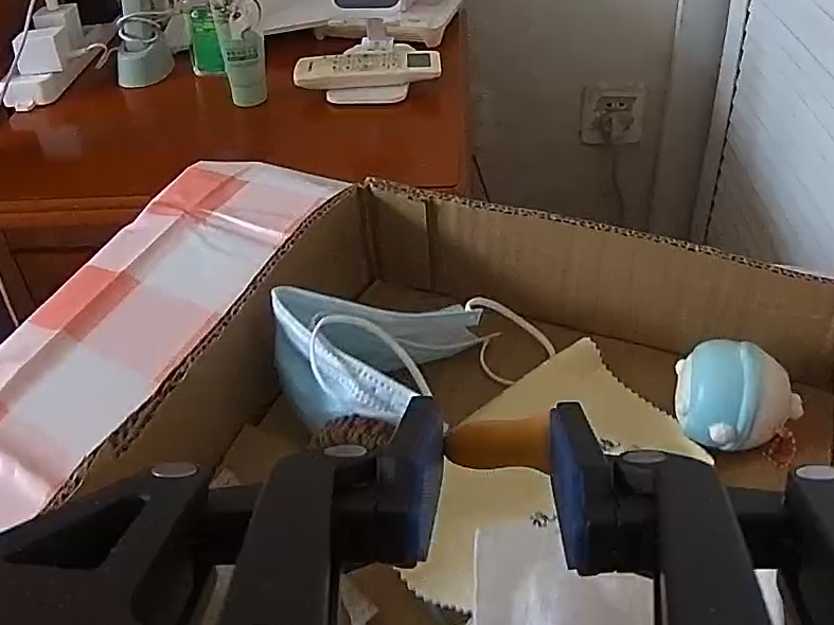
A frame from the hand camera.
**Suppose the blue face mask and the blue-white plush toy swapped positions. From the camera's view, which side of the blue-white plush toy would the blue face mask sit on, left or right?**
right

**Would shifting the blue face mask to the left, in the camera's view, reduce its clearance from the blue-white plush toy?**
no

